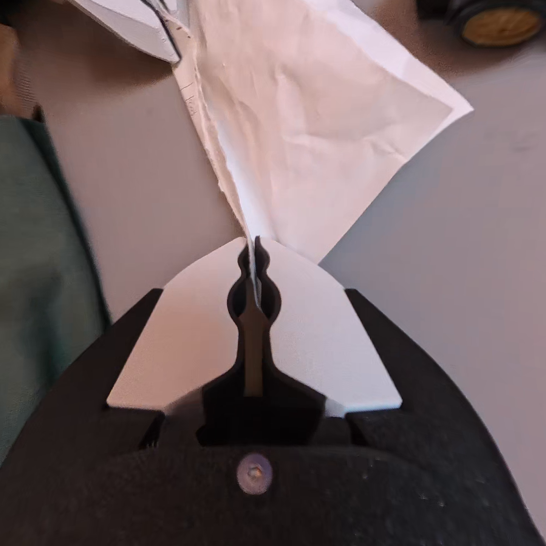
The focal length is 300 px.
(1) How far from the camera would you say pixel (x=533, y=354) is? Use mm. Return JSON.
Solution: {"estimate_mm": 100}
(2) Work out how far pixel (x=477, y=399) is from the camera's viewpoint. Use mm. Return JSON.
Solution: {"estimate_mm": 110}
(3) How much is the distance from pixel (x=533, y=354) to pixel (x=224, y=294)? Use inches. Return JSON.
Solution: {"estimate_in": 3.8}
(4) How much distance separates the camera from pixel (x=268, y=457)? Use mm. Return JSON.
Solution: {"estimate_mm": 53}
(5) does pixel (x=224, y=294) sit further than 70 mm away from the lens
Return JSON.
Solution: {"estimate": true}
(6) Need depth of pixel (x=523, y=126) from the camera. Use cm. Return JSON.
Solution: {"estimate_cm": 9.3}
